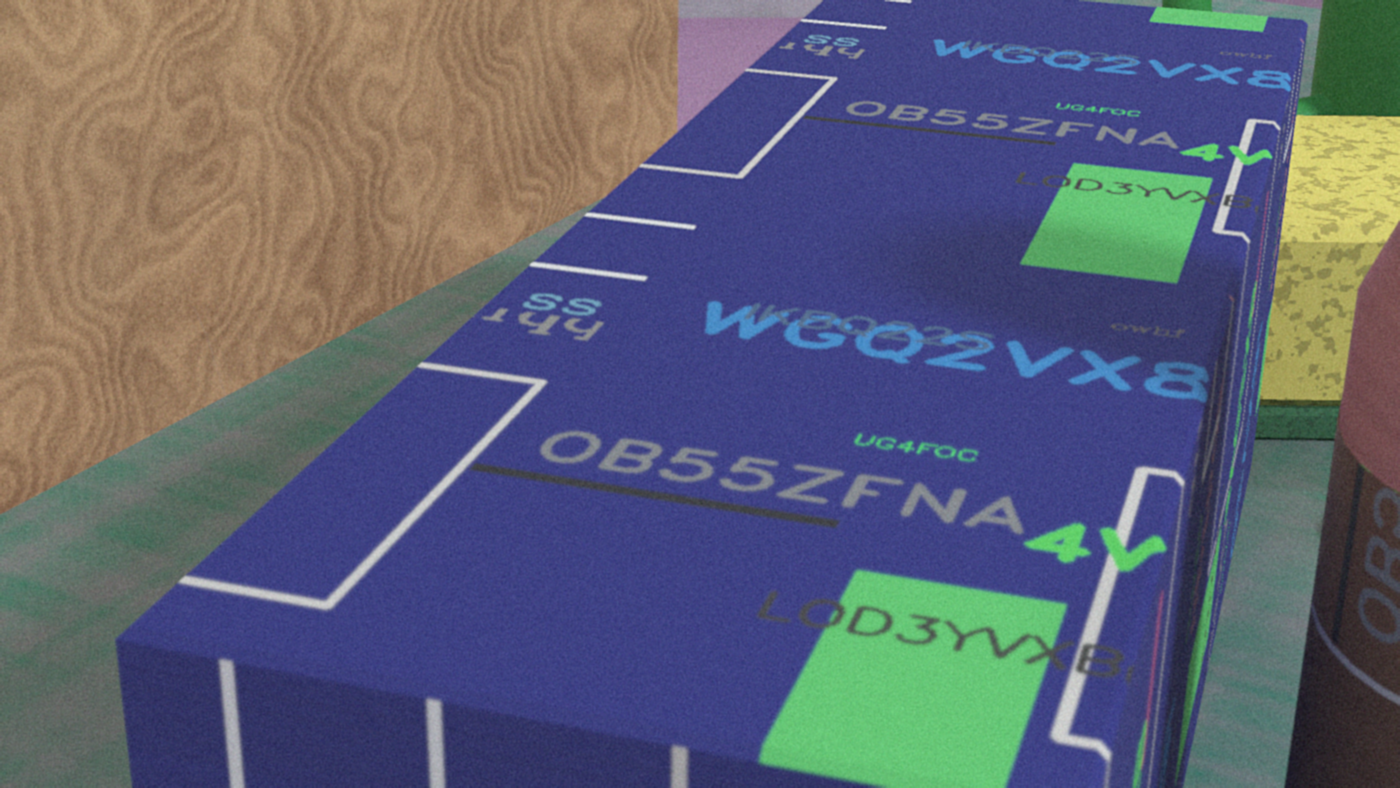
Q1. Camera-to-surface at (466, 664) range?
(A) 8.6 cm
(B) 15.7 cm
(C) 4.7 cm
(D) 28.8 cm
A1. B

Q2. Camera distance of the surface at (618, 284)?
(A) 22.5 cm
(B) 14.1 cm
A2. A

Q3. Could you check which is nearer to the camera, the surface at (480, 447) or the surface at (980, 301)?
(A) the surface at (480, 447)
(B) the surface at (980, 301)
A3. A

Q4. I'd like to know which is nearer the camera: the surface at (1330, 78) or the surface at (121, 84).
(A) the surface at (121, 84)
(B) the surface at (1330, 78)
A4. B

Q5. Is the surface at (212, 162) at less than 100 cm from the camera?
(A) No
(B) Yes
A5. B

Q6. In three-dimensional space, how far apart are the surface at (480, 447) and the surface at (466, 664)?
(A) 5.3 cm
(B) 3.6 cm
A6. B

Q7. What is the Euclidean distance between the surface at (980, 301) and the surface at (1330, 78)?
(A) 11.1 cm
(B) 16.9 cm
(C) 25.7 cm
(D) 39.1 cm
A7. C

